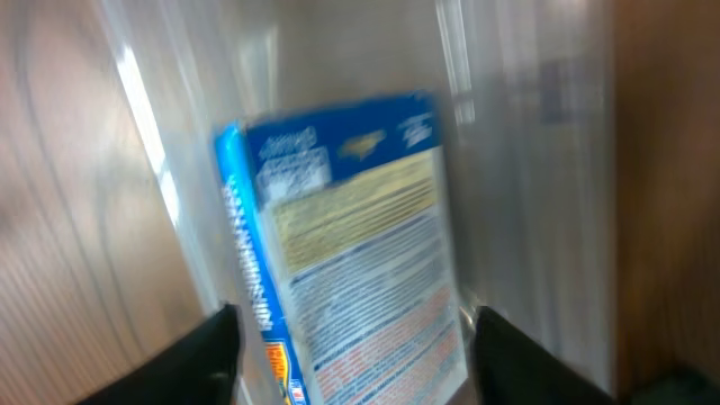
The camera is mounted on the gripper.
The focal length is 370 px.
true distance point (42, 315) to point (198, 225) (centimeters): 12
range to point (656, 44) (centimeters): 20
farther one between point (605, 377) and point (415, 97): point (605, 377)
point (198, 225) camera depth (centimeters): 22
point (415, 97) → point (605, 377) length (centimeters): 24
